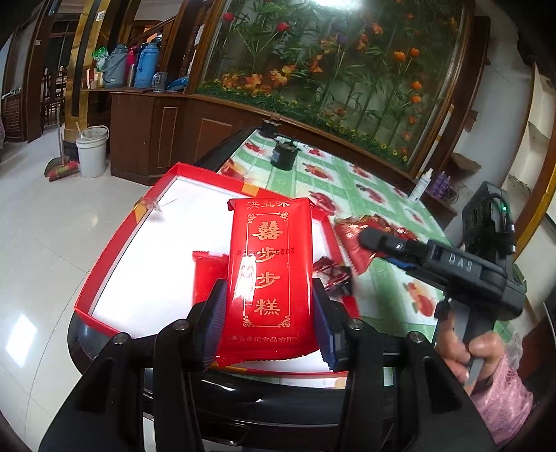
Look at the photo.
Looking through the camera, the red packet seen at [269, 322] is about 10.0cm away.
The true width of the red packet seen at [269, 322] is 4.4cm.
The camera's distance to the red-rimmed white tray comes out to 16.3cm.
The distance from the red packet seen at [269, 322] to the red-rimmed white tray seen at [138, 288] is 13.4cm.
